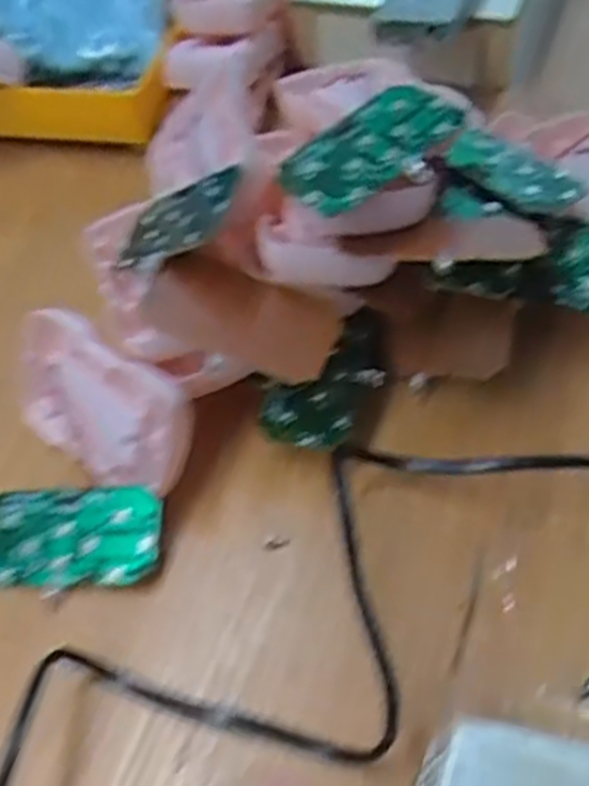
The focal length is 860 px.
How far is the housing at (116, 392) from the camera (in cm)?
34.0
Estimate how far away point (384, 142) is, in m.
0.310
